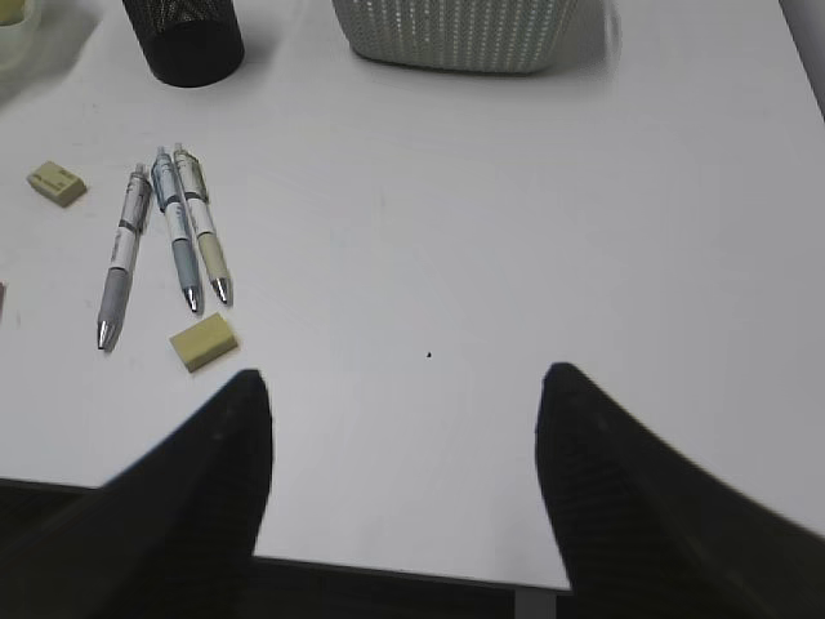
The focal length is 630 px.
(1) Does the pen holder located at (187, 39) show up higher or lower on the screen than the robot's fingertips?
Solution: higher
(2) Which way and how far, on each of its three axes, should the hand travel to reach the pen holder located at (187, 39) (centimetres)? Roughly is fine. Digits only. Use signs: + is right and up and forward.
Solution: -15, +5, +38
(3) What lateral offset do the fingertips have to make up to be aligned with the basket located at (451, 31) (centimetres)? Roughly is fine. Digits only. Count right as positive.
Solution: +4
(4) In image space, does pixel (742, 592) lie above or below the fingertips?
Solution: below
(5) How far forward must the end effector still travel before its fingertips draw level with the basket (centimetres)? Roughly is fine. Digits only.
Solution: 38
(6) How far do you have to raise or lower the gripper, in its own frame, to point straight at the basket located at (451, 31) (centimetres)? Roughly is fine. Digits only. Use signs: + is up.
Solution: +5
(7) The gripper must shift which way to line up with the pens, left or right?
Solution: left
